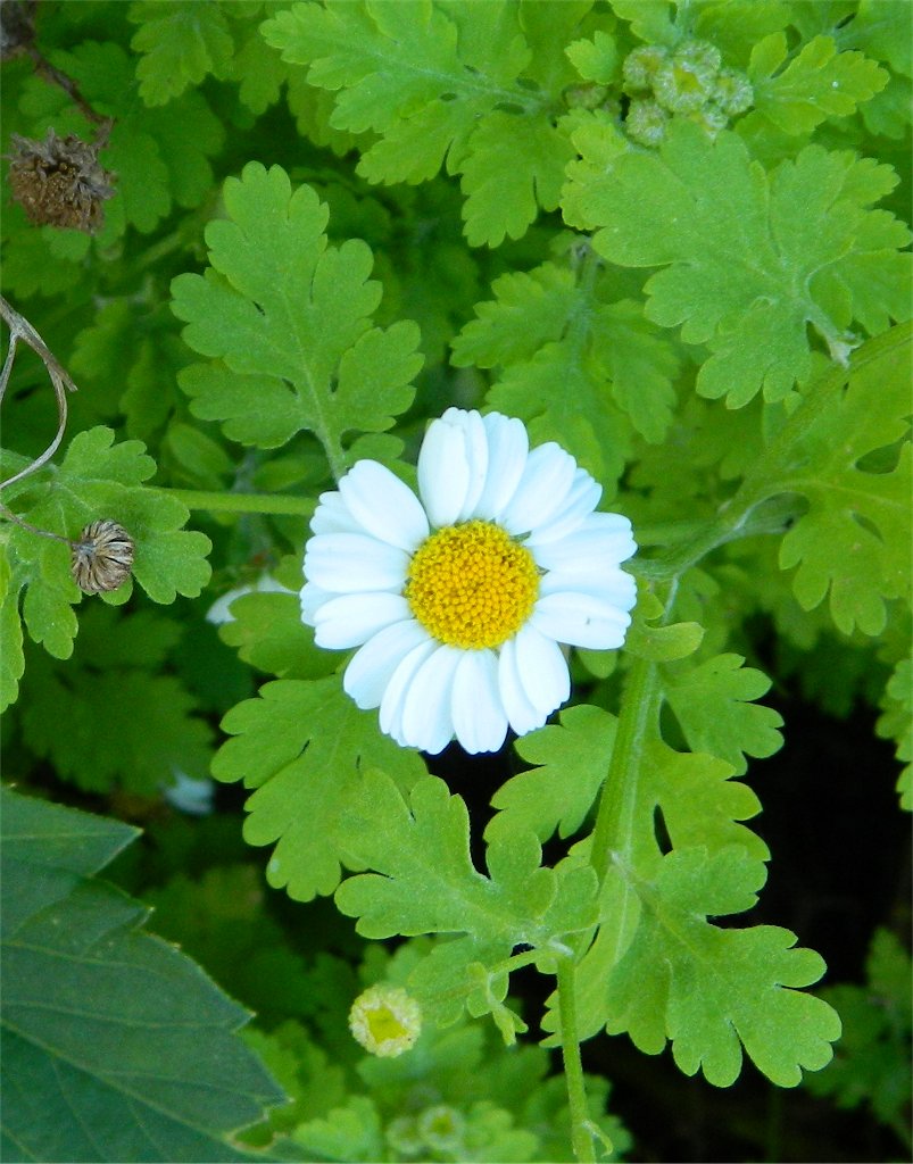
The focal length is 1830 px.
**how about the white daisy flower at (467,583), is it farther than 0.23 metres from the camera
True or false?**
False.

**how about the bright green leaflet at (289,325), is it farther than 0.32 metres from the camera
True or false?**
False.

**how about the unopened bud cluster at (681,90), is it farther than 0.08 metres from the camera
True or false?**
True.

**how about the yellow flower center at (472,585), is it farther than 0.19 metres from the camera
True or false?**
False.

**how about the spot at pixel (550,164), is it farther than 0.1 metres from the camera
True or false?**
True.

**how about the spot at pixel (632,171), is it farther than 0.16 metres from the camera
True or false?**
False.

